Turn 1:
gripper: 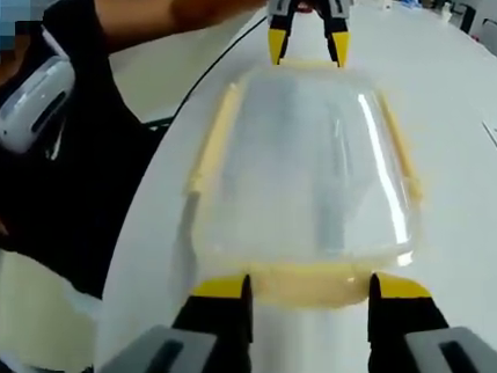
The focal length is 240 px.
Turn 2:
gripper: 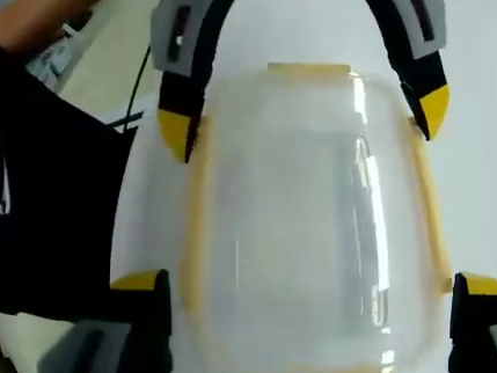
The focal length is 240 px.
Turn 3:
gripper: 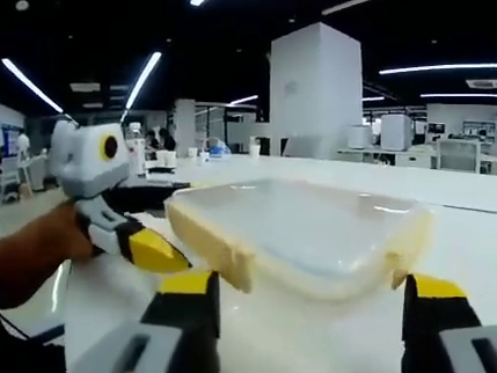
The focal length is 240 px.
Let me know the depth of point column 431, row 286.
Looking through the camera, point column 431, row 286 is about 75 mm away.
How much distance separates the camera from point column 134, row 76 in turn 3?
Seen from the camera, point column 134, row 76 in turn 3 lies at a depth of 5260 mm.
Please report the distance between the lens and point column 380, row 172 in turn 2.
In camera coordinates, point column 380, row 172 in turn 2 has a depth of 203 mm.
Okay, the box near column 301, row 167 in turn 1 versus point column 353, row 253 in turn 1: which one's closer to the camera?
Between point column 353, row 253 in turn 1 and the box near column 301, row 167 in turn 1, the nearer to the camera turns out to be point column 353, row 253 in turn 1.
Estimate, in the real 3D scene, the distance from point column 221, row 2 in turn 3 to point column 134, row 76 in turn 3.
The distance from point column 221, row 2 in turn 3 to point column 134, row 76 in turn 3 is 3622 mm.
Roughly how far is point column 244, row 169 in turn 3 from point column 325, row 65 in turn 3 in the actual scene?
The vector from point column 244, row 169 in turn 3 to point column 325, row 65 in turn 3 has a length of 2703 mm.
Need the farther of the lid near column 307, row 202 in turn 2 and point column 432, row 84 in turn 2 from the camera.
In terms of distance to the camera, between the lid near column 307, row 202 in turn 2 and point column 432, row 84 in turn 2 the larger belongs to the lid near column 307, row 202 in turn 2.
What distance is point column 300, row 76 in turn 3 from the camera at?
From the lens, point column 300, row 76 in turn 3 is about 3247 mm away.
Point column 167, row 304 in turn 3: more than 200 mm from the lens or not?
no
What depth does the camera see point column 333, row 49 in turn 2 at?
The z-distance from the camera to point column 333, row 49 in turn 2 is 269 mm.
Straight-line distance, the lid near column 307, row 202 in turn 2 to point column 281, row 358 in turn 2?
The Euclidean distance from the lid near column 307, row 202 in turn 2 to point column 281, row 358 in turn 2 measures 139 mm.
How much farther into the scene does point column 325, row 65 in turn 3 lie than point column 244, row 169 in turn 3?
Measured from the camera, point column 325, row 65 in turn 3 sits behind point column 244, row 169 in turn 3 by 1916 mm.
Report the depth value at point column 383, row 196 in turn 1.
The distance from the camera to point column 383, row 196 in turn 1 comes out to 206 mm.
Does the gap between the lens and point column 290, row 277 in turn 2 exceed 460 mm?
no
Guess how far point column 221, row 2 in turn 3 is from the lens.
Looking through the camera, point column 221, row 2 in turn 3 is about 2650 mm away.
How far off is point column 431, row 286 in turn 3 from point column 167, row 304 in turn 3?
The distance of point column 167, row 304 in turn 3 from point column 431, row 286 in turn 3 is about 104 mm.
